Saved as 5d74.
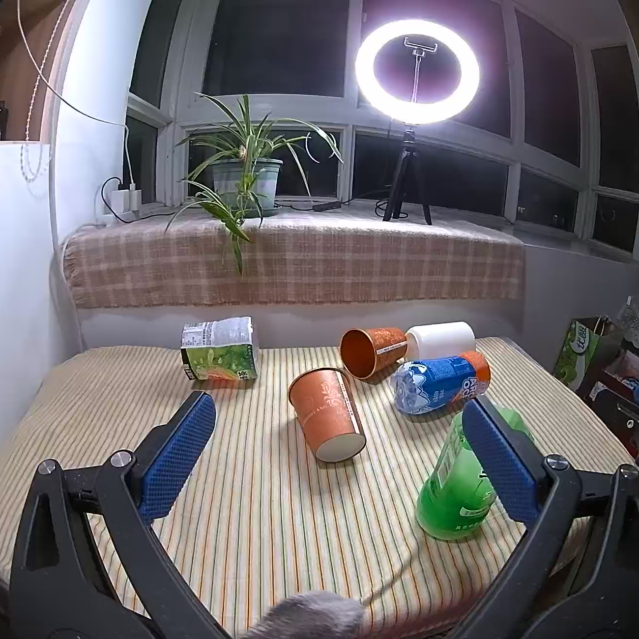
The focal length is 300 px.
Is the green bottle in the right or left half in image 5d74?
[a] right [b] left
a
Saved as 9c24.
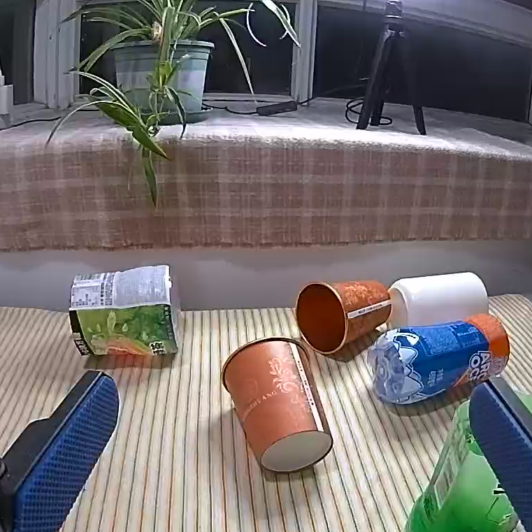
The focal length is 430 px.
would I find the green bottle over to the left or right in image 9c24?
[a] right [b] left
a
